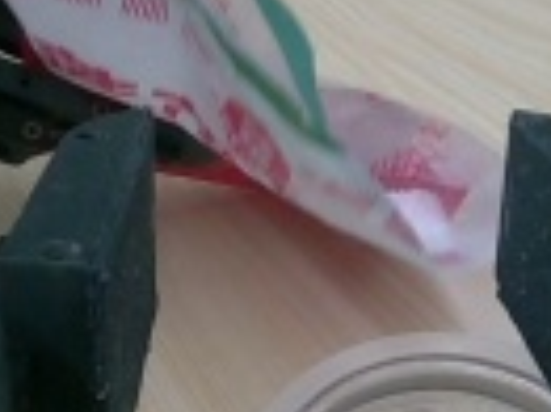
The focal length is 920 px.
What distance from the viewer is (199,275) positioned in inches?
12.61

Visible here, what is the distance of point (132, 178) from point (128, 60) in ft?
0.376

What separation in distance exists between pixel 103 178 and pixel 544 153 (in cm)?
4.3

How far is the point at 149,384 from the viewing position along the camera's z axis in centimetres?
29.2

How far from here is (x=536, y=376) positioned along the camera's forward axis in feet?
0.566

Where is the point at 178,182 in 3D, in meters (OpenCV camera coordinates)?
(-0.037, -0.009, 0.353)

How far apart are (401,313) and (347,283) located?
2.2cm

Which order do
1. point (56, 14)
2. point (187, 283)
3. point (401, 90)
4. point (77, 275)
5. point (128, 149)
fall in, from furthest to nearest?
point (401, 90), point (187, 283), point (56, 14), point (128, 149), point (77, 275)

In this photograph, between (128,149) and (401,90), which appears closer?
(128,149)

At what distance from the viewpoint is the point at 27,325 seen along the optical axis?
2.83 inches

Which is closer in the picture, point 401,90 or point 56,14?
point 56,14

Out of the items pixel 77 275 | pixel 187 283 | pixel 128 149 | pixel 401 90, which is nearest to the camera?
pixel 77 275

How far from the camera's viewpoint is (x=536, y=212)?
3.68 inches

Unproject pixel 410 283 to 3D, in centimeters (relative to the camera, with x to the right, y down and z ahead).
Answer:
(4.4, 2.5, 30.8)

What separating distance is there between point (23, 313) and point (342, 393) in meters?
0.114

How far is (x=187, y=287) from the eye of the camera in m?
0.317

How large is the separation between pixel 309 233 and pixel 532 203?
23.3cm

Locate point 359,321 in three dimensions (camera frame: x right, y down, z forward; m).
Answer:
(0.027, 0.037, 0.300)

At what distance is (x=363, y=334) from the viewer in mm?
296

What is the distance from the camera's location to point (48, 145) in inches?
10.56

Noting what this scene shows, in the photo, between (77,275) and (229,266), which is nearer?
(77,275)

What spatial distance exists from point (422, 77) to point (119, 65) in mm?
207

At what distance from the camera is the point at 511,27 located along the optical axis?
39.5 centimetres
